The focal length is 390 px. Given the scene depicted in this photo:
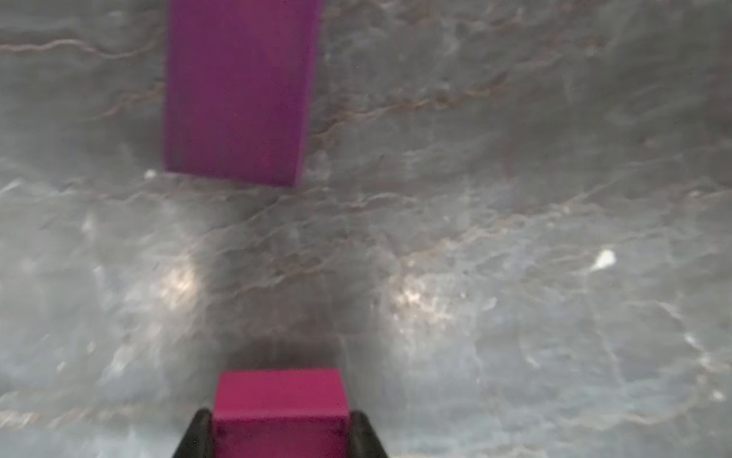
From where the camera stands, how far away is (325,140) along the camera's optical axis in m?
0.09

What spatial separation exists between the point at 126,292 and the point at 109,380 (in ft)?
0.08

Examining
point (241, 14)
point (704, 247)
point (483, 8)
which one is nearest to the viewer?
point (241, 14)

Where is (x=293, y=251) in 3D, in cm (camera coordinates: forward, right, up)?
(9.6, -1.9, -0.5)

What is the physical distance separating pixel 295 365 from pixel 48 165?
0.257 ft

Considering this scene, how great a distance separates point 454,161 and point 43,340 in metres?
0.12

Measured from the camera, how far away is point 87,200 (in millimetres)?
83

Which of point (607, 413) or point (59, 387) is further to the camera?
point (607, 413)

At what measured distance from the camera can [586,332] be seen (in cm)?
11.5

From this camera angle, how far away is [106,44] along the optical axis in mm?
76

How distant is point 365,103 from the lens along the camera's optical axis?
0.09 meters

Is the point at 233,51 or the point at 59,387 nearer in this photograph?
the point at 233,51

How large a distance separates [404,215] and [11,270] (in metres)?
0.10

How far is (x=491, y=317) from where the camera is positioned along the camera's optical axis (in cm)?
11.0

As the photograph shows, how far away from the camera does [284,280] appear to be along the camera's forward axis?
0.10 m

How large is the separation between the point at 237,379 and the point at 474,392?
6.4cm

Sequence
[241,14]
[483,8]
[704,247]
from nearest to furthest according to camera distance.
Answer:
[241,14] → [483,8] → [704,247]

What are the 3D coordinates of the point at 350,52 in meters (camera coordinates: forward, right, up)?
(0.086, -0.004, 0.037)

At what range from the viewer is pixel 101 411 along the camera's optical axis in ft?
0.32

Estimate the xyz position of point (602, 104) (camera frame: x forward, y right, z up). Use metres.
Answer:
(0.100, 0.053, 0.027)

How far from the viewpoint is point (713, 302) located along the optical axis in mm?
119

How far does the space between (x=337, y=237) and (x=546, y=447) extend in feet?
0.27
